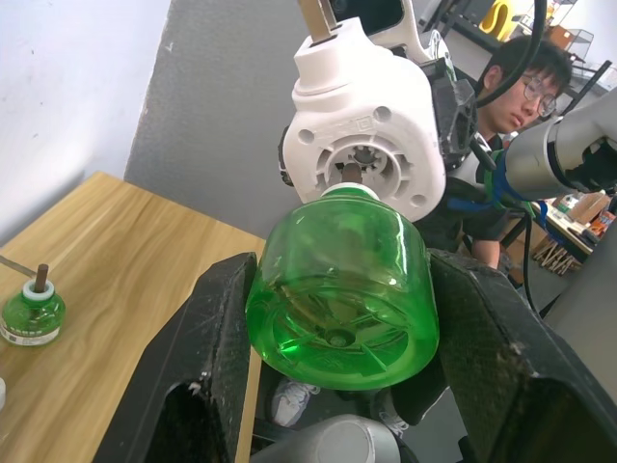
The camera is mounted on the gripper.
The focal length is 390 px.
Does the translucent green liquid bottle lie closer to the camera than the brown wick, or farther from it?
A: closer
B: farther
A
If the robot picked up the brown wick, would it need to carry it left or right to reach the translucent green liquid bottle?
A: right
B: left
A
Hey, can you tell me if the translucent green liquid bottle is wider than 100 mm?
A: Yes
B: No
B
